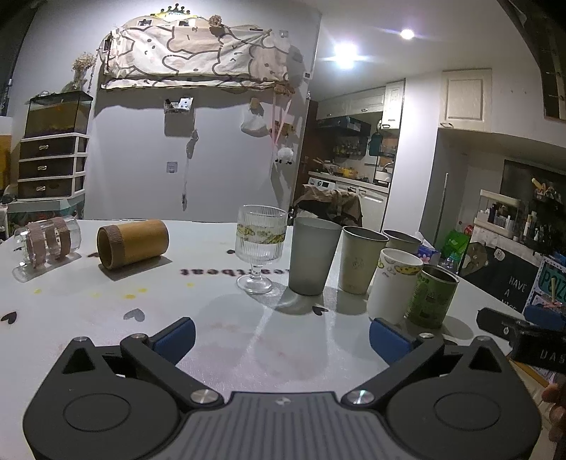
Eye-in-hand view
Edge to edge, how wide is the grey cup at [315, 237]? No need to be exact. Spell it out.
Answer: Sixty-four millimetres
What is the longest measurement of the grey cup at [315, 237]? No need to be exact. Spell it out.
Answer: One hundred twenty-eight millimetres
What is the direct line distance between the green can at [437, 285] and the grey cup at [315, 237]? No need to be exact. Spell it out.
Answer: One hundred ninety-five millimetres
